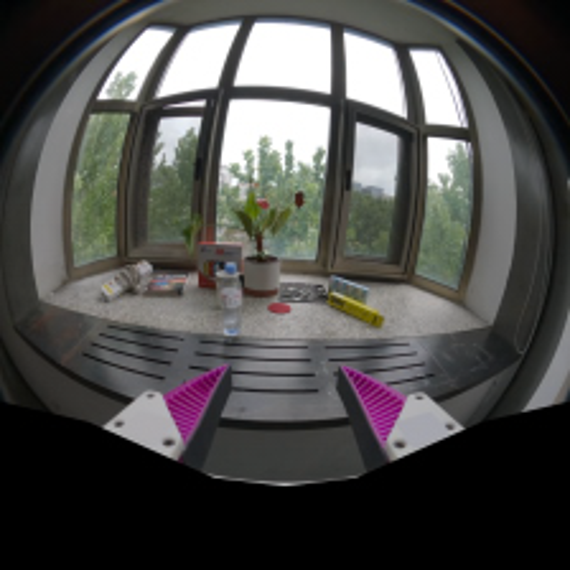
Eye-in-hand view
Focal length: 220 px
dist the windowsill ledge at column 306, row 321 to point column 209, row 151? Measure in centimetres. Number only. 101.1
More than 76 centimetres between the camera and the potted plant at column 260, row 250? yes
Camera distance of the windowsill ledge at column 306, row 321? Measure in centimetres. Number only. 78.9
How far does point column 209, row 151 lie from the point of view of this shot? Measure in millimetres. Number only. 1005
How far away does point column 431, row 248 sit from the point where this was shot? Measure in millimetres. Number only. 1262
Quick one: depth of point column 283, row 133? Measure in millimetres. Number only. 1092
